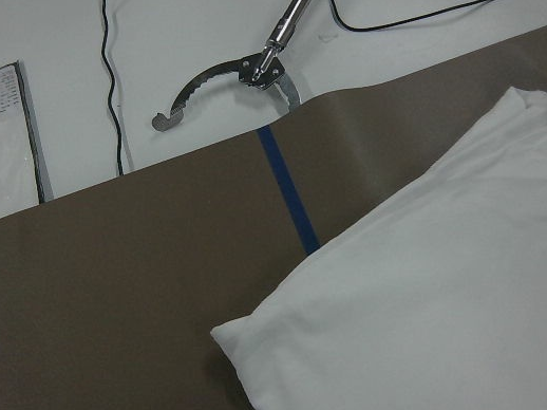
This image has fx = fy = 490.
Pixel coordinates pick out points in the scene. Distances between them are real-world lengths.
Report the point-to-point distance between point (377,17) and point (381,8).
A straight line from point (377,17) to point (381,8) would be 0.6 inches long.
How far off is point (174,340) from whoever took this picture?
Seen from the camera, point (174,340) lies at a depth of 11.7 inches.
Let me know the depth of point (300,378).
As far as I can tell, point (300,378) is 10.9 inches from the camera.
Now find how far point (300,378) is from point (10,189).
The direct distance between point (10,189) and point (300,378) works out to 15.2 inches.
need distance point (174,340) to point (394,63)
The straight-line distance between point (174,340) and point (394,63) is 14.6 inches.
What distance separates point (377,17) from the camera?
The estimated depth of point (377,17) from the camera is 22.0 inches.
